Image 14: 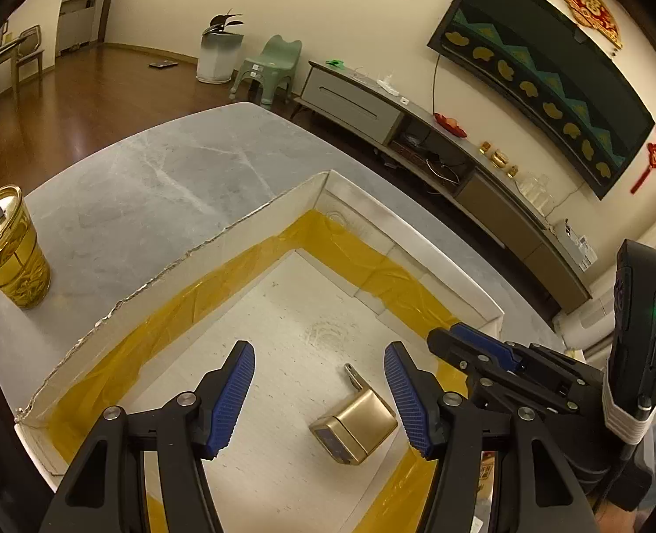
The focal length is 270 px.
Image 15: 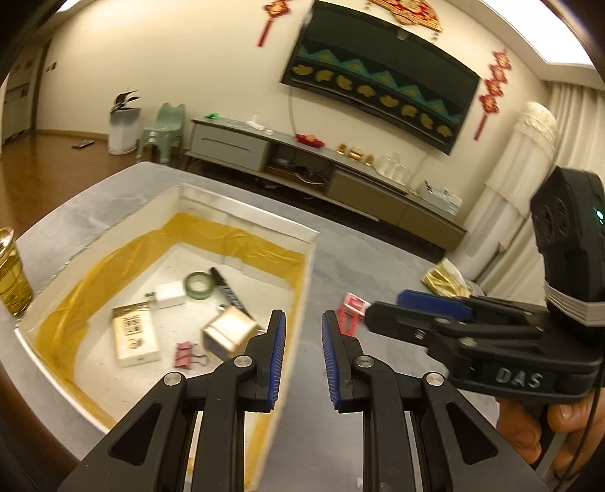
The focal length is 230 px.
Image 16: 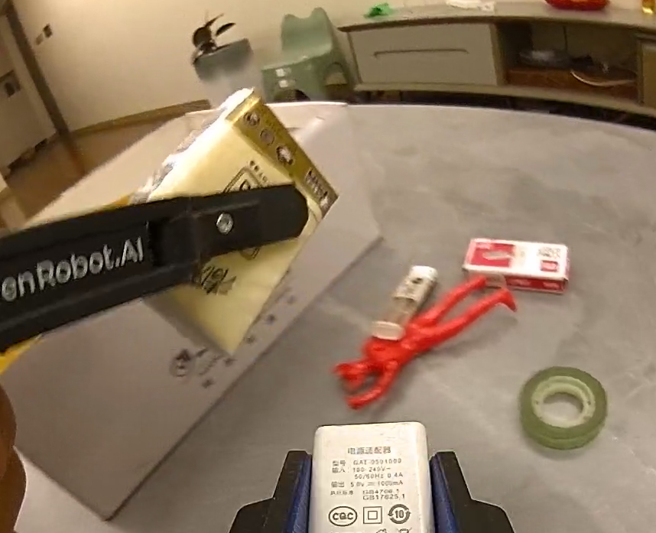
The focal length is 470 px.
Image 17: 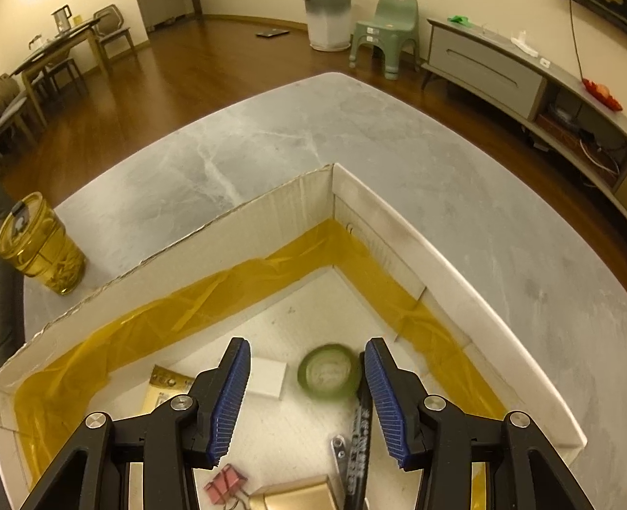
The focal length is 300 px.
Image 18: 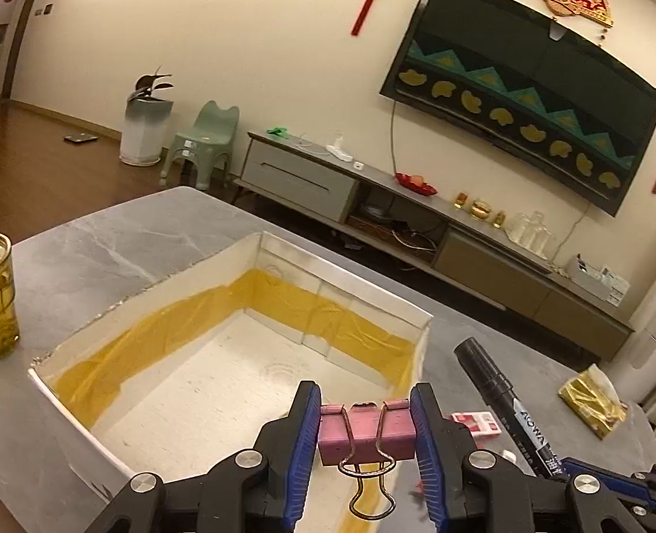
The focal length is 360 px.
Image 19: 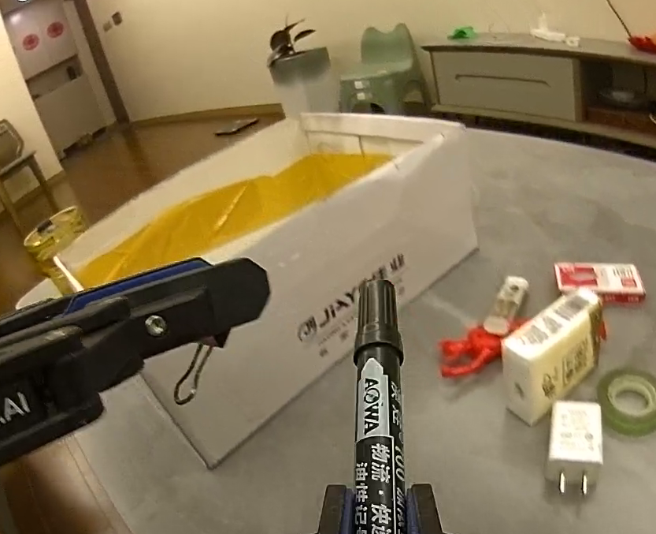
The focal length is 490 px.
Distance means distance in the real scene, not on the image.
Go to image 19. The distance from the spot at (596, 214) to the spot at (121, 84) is two hundred sixteen inches.
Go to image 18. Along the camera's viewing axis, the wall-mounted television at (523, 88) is fifty-four inches out.
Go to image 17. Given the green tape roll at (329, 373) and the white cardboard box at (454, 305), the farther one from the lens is the green tape roll.
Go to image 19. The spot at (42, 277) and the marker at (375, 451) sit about ninety-seven inches from each other.
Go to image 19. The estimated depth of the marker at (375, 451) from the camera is five inches.
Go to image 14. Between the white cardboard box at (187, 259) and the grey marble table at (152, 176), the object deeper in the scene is the grey marble table.
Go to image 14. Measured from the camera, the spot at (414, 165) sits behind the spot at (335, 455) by forty-seven inches.
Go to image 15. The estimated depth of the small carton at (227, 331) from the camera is nine inches.
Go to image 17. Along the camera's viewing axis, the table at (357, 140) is fifteen inches out.
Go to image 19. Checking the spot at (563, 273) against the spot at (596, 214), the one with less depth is the spot at (563, 273).
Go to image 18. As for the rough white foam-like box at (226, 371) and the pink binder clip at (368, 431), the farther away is the rough white foam-like box.
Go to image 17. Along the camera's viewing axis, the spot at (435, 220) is twelve inches out.
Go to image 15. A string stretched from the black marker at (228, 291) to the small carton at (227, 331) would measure three inches.
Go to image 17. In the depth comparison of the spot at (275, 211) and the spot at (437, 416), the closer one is the spot at (437, 416).
